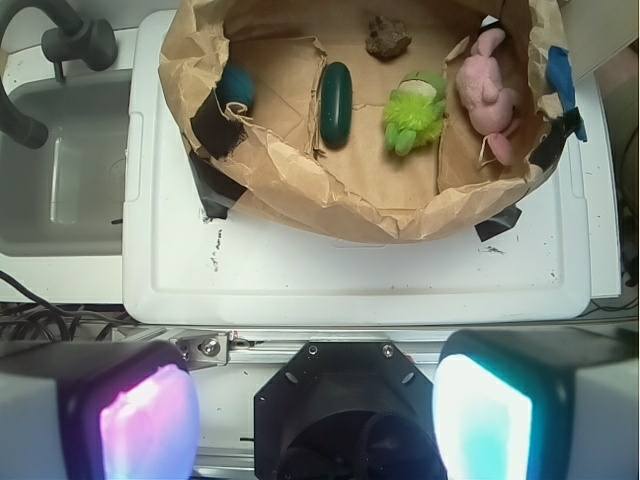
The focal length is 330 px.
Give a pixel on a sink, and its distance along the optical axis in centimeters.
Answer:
[71, 169], 36.4 centimeters

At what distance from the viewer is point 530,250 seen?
27.7cm

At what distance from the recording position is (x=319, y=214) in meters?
0.171

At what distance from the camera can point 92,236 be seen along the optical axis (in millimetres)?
358

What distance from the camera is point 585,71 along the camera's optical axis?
0.864ft

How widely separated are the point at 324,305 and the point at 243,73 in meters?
0.202

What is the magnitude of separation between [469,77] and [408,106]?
0.055 metres

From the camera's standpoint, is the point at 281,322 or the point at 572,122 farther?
the point at 281,322

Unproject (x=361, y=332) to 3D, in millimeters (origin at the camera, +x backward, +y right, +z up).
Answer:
(-276, 48, -73)

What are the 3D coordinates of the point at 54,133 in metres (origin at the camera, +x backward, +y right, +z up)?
(-0.364, -0.292, 0.131)

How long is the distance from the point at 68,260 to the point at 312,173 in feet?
0.907

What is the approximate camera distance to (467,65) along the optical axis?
253 mm

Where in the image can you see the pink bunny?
(487,91)

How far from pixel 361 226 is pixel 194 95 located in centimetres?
11.2

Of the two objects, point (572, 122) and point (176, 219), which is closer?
point (572, 122)

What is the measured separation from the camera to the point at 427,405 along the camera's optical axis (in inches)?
10.00

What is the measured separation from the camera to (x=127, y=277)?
0.934 ft

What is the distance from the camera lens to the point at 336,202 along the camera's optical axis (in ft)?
0.517
